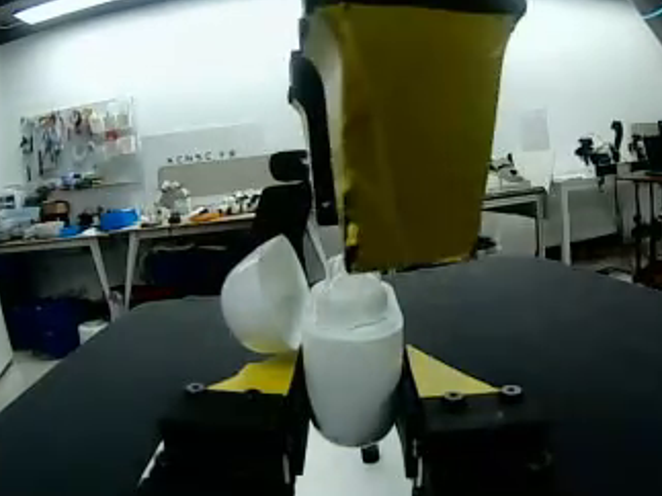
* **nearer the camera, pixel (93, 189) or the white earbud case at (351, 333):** The white earbud case at (351, 333)
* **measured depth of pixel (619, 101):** 10.1 ft
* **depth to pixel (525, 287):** 1.8 ft
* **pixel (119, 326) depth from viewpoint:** 1.8 ft
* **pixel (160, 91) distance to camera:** 9.7 ft
